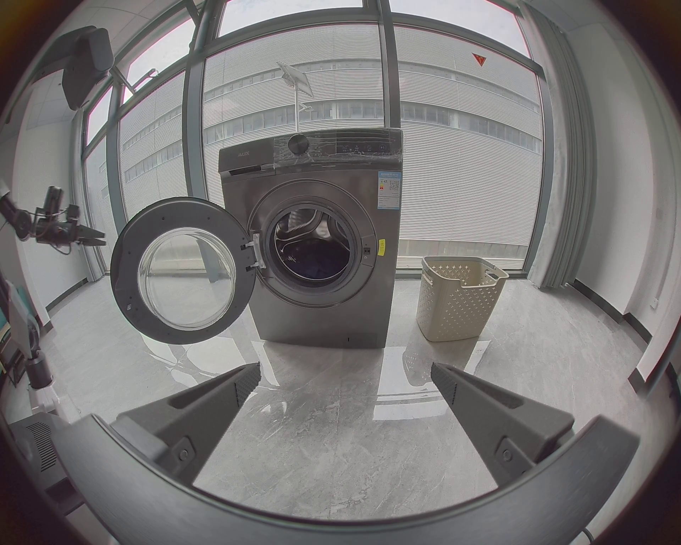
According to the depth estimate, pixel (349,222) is 21.9 inches from the camera.
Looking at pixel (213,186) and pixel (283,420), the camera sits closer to pixel (283,420).
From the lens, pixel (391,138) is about 16.9 inches away.
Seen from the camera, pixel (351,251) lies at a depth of 23.3 inches.
